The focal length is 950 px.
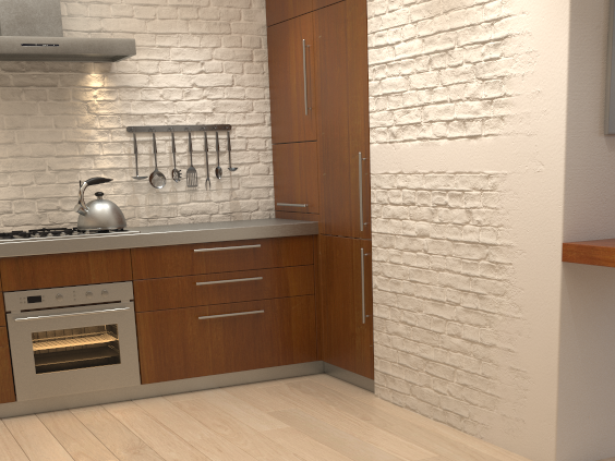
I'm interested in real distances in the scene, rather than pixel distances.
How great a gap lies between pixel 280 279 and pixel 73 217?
4.10 ft

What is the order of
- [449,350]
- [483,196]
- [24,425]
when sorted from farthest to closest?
1. [24,425]
2. [449,350]
3. [483,196]

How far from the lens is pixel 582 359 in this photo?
150 inches

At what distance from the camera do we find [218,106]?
19.6 feet

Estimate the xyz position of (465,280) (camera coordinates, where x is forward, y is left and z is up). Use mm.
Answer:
(4307, -708, -226)

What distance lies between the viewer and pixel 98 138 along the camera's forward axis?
5.67 m

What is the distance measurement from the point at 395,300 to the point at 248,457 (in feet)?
4.02

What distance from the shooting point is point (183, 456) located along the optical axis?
13.6 ft

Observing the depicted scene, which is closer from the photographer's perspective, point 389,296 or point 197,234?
point 389,296

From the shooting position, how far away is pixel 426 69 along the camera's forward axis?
4.52m

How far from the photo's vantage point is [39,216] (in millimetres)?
5540

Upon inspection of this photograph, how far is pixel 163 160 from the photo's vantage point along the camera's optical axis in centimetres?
585

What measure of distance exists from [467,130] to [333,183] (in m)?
1.30

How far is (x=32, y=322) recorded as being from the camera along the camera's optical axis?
195 inches

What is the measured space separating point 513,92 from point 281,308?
211 cm

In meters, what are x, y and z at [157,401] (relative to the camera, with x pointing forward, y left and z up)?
(5.19, 0.83, -0.94)

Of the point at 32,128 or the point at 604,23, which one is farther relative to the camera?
the point at 32,128

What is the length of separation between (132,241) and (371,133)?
4.50 ft

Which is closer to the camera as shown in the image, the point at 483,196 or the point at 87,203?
the point at 483,196

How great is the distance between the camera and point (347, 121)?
523 centimetres

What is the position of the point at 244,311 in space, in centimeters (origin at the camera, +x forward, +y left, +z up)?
(546, 36, -46)

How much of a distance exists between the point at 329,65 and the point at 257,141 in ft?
2.98

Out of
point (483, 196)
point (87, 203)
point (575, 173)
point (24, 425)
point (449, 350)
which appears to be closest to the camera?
point (575, 173)
